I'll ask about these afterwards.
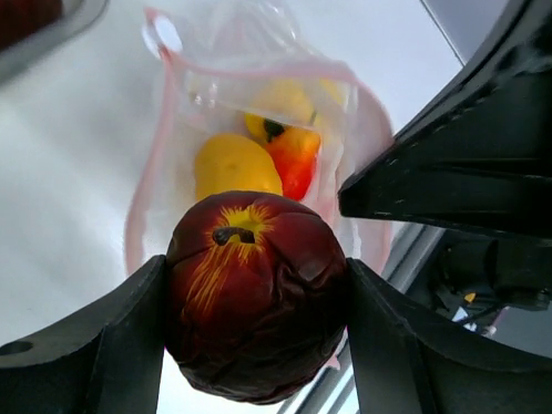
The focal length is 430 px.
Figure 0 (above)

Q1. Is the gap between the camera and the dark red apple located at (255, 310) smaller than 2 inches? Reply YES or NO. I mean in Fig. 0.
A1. NO.

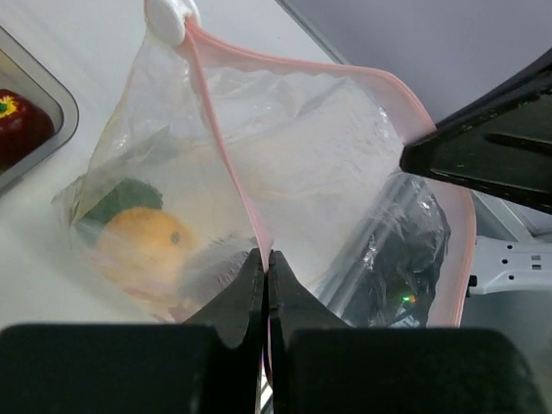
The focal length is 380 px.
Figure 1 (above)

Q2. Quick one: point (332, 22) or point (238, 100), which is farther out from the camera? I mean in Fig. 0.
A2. Farther: point (332, 22)

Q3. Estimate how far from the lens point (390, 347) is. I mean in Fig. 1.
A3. I'd estimate 1.3 inches.

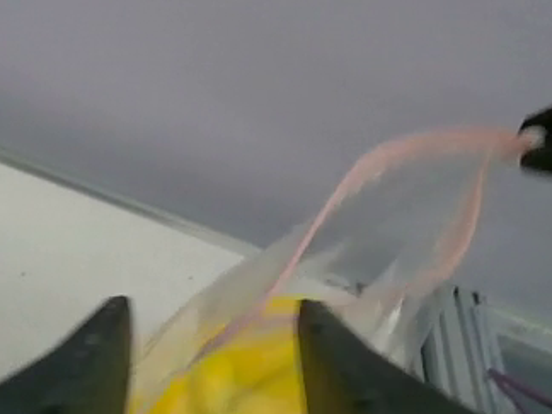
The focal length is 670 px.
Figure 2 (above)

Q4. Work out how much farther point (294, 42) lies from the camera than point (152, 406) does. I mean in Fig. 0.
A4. Close to 13.8 inches.

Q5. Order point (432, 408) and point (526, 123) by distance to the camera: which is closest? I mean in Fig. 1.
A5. Point (432, 408) is closest.

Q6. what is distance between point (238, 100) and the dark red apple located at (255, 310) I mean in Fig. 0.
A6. It comes to 12.5 inches.

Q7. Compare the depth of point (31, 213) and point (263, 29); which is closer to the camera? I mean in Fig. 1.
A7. That's point (31, 213).

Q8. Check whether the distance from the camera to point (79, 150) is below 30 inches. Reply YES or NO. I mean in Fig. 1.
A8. YES.

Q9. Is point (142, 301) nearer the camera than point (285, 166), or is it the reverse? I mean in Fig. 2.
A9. It's point (142, 301).

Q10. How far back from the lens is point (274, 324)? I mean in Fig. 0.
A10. Maybe 4.6 inches.

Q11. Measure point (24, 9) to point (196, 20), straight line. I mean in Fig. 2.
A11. roughly 6.9 inches

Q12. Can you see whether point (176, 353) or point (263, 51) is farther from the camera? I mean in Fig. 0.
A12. Point (263, 51) sits farther back.

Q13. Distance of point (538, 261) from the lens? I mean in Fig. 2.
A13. Approximately 32.3 inches.

